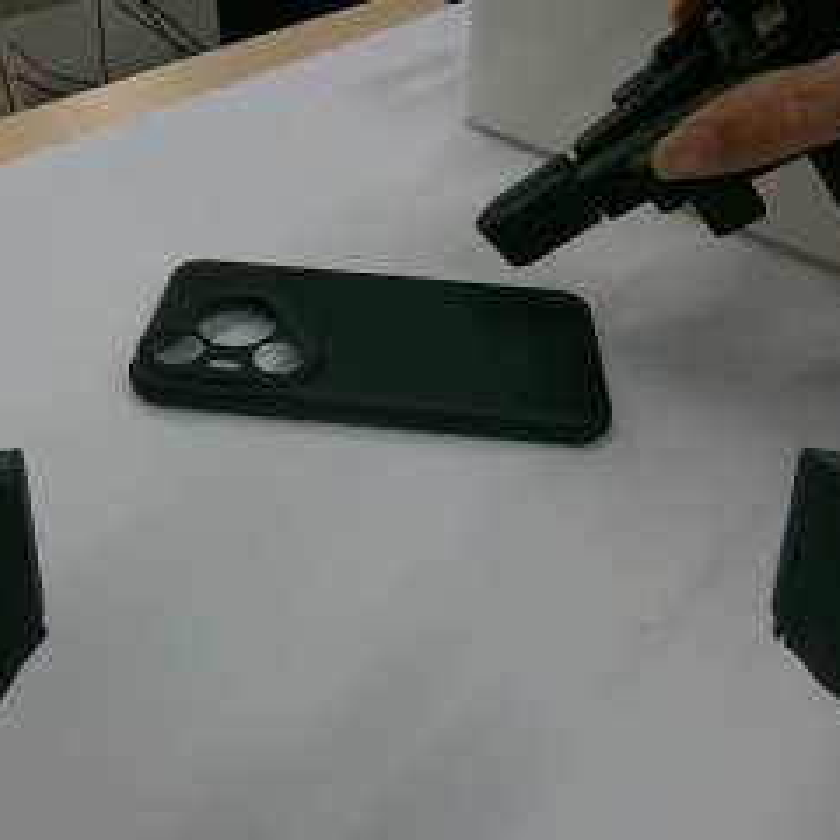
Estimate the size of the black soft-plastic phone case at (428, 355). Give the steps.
Physical size ≈ 16.2 cm
Opposite edges: (152, 329), (598, 371)
Size in the image = √((598 − 152)² + (371 − 329)²) = 448 px
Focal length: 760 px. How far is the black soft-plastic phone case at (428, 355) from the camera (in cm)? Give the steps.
Distance = focal length × physical size ÷ size in the image = 760 × 16.2 ÷ 448 = 27.5 cm
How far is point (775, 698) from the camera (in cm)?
19.8
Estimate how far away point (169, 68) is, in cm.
52.1
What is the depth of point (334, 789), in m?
0.178
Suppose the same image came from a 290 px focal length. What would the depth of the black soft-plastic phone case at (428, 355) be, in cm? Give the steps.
Distance = focal length × physical size ÷ size in the image = 290 × 16.2 ÷ 448 = 10.5 cm
